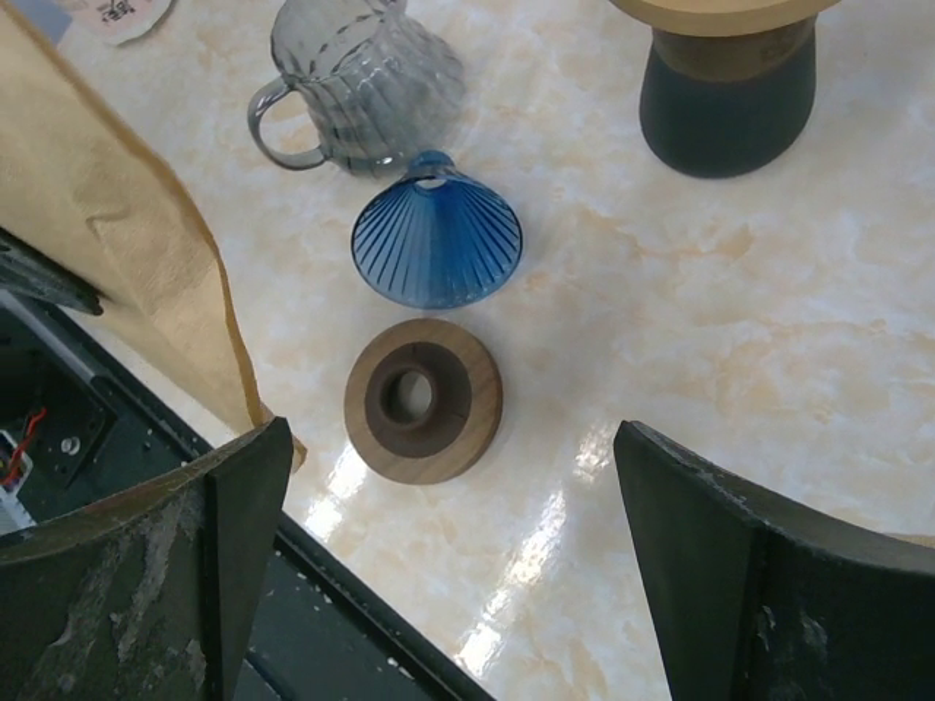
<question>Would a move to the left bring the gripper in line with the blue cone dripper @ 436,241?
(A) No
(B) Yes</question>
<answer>B</answer>
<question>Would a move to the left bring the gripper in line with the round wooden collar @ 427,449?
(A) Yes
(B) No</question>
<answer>A</answer>
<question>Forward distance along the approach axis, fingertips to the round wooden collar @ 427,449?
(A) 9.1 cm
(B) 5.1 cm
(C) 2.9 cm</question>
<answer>A</answer>
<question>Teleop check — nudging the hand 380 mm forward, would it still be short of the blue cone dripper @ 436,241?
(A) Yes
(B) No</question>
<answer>B</answer>
